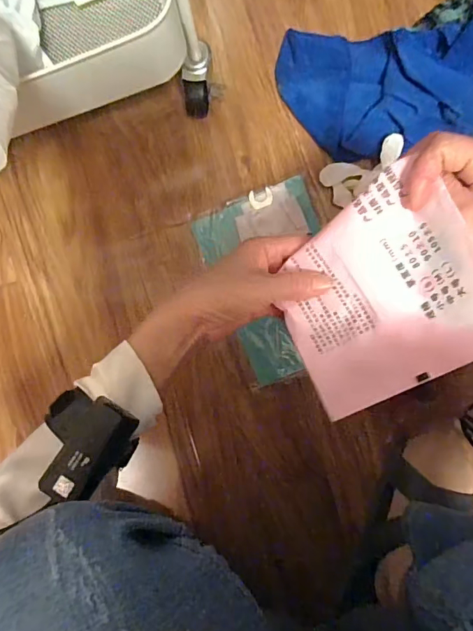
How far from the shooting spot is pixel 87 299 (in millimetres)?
523

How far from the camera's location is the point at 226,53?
1.678 ft

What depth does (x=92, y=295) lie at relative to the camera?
20.58 inches

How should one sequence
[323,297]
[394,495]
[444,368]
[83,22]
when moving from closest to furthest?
[444,368] < [323,297] < [83,22] < [394,495]

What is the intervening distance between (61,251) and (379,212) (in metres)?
0.38

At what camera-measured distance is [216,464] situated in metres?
0.52

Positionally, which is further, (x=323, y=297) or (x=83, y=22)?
(x=83, y=22)

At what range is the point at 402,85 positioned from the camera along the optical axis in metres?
0.46

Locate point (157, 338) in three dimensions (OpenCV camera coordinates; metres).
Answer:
(-0.063, 0.019, 0.331)

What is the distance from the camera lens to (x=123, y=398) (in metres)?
0.32

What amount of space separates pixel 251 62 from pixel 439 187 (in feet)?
1.07

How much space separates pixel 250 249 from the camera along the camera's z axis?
35.0cm

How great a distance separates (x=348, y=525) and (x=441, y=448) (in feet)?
0.46

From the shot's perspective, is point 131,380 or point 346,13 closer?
point 131,380

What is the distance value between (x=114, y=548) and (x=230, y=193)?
0.42m

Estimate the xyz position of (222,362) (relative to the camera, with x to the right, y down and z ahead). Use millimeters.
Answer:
(-19, 58, 519)

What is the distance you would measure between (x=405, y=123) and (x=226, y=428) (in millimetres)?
391

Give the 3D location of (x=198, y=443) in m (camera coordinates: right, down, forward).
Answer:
(-0.049, 0.159, 0.523)

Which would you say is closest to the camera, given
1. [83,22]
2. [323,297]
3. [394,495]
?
[323,297]

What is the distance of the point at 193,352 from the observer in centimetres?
51.3

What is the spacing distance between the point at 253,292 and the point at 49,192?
0.33m

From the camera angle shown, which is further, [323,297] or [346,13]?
[346,13]

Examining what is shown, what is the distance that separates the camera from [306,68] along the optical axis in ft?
1.61
